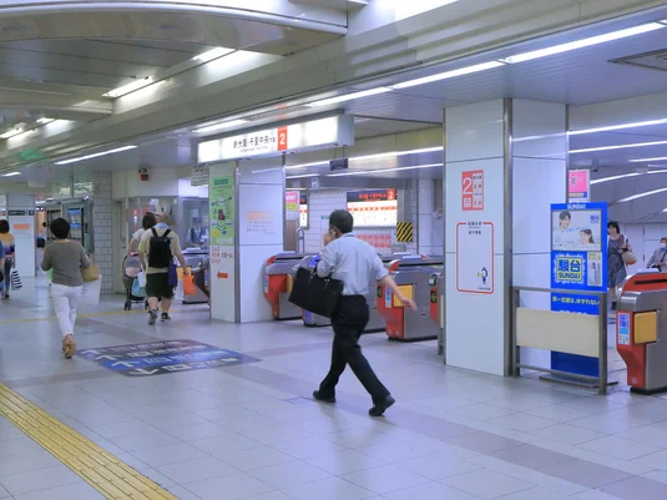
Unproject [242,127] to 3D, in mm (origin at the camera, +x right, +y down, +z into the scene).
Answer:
(-1193, -1601, 9671)

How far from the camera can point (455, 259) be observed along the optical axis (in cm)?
775

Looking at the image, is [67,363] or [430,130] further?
[430,130]

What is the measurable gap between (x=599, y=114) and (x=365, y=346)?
13.1ft

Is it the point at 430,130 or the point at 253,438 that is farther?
the point at 430,130

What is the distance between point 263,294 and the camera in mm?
11616

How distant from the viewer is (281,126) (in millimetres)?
8812

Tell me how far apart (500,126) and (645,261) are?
13.8 meters

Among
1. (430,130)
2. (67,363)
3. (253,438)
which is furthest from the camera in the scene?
(430,130)

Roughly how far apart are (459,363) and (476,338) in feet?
1.30

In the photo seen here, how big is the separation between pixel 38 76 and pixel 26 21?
10.2 feet

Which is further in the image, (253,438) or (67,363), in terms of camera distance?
(67,363)

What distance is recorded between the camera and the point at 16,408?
6.09 meters

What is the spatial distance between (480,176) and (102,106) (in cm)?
588

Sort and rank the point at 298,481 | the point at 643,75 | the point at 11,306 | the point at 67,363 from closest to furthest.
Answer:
1. the point at 298,481
2. the point at 643,75
3. the point at 67,363
4. the point at 11,306

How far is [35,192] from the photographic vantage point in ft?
72.2

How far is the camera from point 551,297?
719cm

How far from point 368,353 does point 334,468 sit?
4310mm

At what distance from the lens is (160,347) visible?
9.10 m

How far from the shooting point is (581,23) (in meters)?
4.72

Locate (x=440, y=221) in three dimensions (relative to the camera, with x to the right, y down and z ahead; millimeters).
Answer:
(2640, -706, 18174)

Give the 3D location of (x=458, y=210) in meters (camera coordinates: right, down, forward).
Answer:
(1.30, -0.42, 7.72)

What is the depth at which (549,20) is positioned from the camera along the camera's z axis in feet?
16.0
